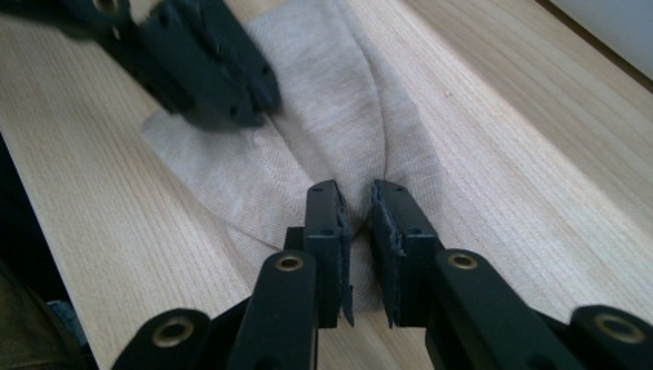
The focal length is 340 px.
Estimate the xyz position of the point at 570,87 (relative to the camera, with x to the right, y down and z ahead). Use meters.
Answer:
(0.097, -0.039, 0.132)

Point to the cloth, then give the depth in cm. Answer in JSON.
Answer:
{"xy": [322, 100], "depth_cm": 10.0}

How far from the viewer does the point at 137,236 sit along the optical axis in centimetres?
12.3

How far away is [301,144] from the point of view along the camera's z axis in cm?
10.2

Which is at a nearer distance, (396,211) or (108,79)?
(396,211)

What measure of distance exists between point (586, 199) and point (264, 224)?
0.11 meters

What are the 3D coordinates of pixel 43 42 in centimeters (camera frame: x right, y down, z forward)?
(-13.0, -6.6, 15.4)

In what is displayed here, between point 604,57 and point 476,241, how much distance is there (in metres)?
0.10

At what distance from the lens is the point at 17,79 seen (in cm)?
14.8

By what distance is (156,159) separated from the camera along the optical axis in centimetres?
13.2

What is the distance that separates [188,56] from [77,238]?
0.09 metres

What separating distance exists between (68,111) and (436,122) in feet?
0.50

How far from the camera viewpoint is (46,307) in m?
0.19

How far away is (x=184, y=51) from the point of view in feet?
0.28

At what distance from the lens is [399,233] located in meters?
0.07

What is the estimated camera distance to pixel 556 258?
0.369 feet

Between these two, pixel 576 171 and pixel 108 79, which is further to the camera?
pixel 108 79
